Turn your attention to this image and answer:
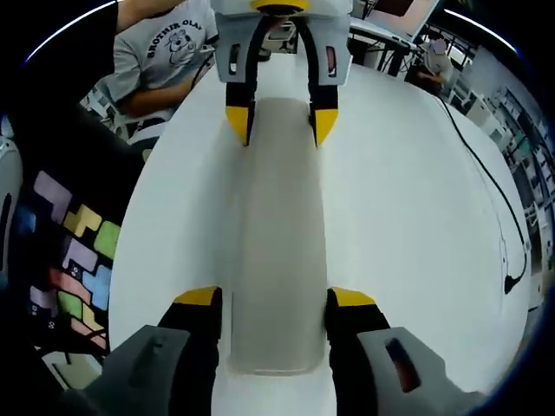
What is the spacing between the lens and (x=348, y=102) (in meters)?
0.221

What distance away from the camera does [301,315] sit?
0.088 metres

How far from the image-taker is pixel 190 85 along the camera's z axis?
0.427 m

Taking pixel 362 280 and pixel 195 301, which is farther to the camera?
pixel 362 280

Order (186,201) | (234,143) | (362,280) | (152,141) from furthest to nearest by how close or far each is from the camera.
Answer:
(152,141) > (234,143) > (186,201) > (362,280)

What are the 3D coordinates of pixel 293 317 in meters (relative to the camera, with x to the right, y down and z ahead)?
(0.010, 0.060, 0.087)

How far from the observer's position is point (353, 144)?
181mm

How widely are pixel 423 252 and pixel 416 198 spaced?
0.197 ft

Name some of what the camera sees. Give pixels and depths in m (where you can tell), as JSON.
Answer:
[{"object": "black cable", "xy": [514, 281]}, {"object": "grey T-shirt", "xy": [168, 61]}, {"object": "case", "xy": [279, 216], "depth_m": 0.118}]

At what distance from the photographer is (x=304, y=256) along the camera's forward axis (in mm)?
108

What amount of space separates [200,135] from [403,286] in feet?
0.833

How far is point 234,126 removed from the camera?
154 mm

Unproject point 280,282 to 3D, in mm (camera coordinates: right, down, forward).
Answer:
(3, 42, 99)

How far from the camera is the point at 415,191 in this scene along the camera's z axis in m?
0.157

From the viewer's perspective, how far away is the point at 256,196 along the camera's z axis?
12.9 cm

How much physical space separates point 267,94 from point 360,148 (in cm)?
14.6

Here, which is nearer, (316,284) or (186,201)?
(316,284)

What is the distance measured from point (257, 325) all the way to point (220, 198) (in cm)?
10.4
